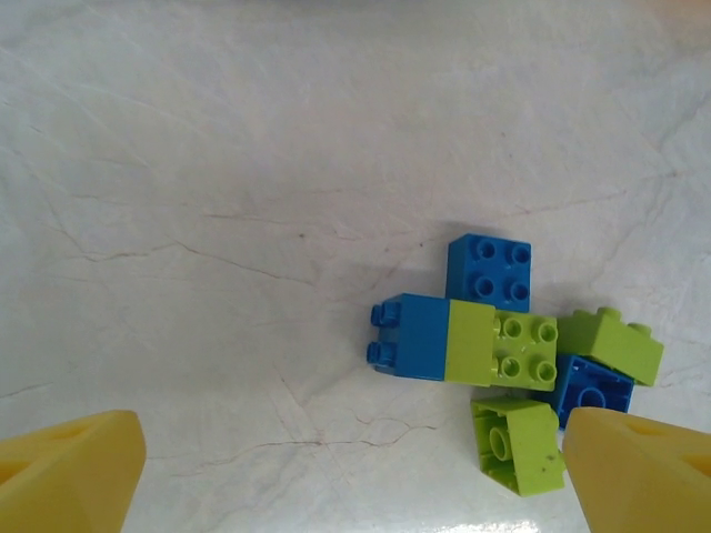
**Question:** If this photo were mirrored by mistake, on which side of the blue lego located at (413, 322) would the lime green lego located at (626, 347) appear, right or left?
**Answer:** Left

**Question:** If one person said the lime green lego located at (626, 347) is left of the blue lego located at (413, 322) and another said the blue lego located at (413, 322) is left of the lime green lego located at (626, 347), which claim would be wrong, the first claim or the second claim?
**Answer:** The first claim

